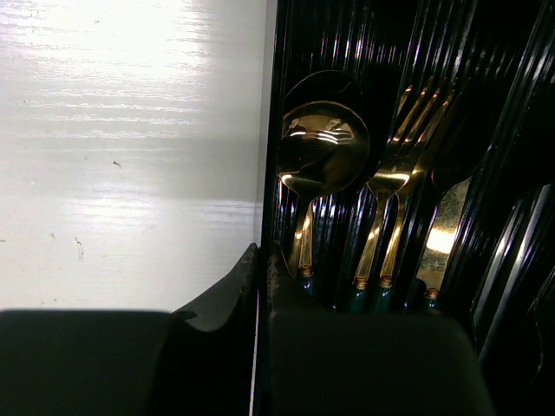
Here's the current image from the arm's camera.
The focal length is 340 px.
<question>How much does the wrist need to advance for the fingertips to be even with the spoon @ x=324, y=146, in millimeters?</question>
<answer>35</answer>
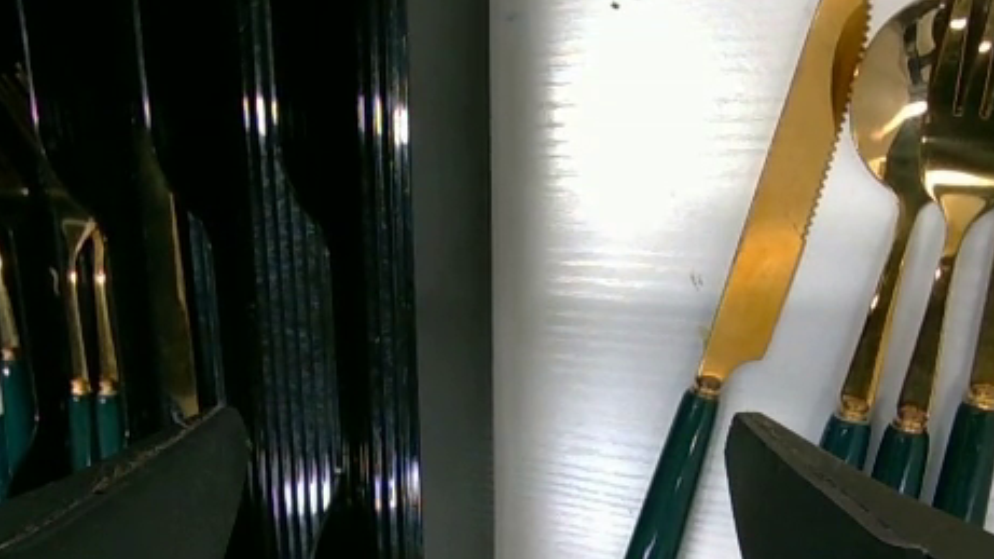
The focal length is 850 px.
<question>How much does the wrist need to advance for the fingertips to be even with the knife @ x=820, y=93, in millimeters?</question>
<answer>92</answer>
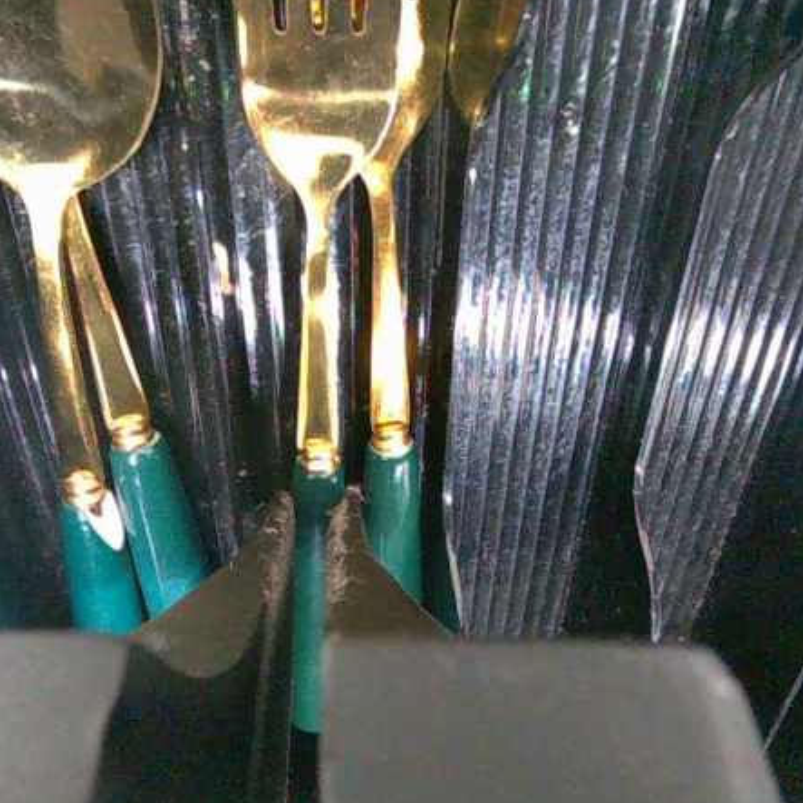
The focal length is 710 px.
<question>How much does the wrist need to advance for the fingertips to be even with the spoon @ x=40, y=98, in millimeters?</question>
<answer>13</answer>
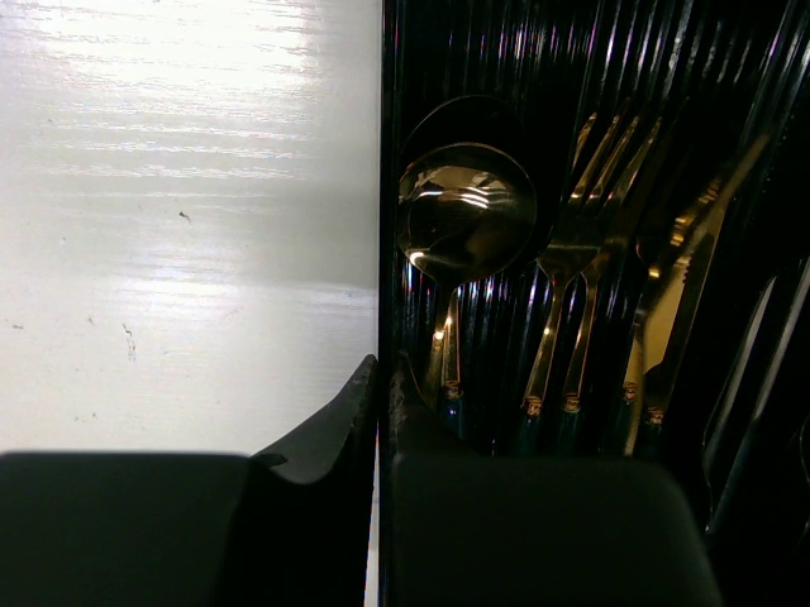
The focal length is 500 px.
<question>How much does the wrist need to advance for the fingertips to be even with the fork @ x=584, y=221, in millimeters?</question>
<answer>40</answer>
